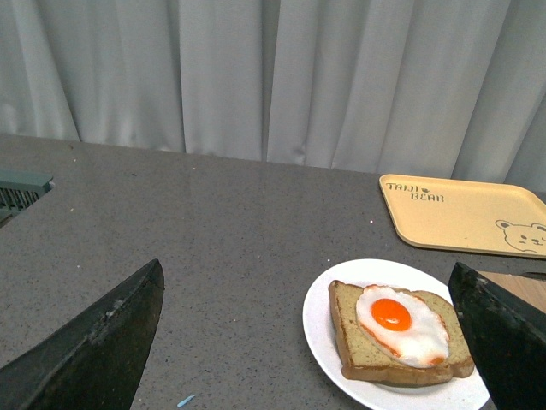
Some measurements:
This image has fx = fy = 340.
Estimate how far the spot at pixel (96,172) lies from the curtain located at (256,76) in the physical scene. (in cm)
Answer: The estimated distance from the spot at pixel (96,172) to the curtain located at (256,76) is 36.6 cm.
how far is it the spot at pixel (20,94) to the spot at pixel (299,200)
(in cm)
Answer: As the crow flies, the spot at pixel (20,94) to the spot at pixel (299,200) is 66.4 cm.
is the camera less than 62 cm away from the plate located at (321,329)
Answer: Yes
